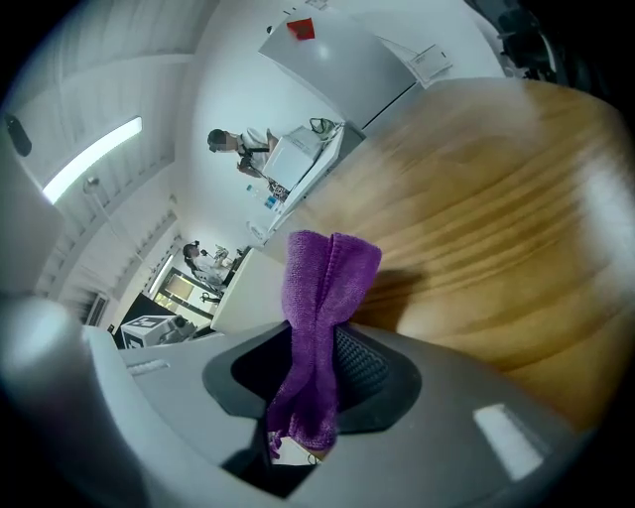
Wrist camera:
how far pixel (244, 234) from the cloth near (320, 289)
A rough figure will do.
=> Around 3.3 metres, point to point.
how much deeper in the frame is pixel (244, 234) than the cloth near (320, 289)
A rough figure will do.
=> That's about 2.9 metres.
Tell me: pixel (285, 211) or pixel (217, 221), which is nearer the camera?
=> Pixel (285, 211) is the nearer one.
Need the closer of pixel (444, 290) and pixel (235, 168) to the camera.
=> Pixel (444, 290), I think.
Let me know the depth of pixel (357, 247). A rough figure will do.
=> Looks like 0.1 metres.
